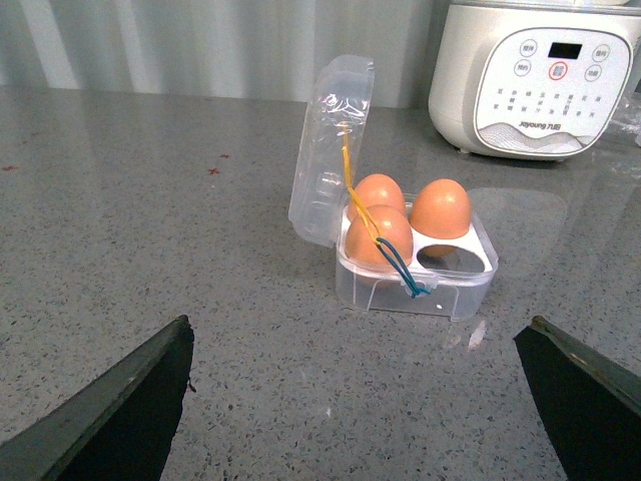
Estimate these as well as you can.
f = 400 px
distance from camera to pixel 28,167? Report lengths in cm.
Looks like 41.9cm.
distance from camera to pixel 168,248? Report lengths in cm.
Looks like 30.4cm.
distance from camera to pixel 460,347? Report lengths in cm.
Looks like 23.3cm.
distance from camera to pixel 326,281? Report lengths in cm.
Looks like 28.0cm.
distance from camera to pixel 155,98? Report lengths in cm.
Looks like 70.2cm.
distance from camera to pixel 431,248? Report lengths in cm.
Looks like 27.1cm.
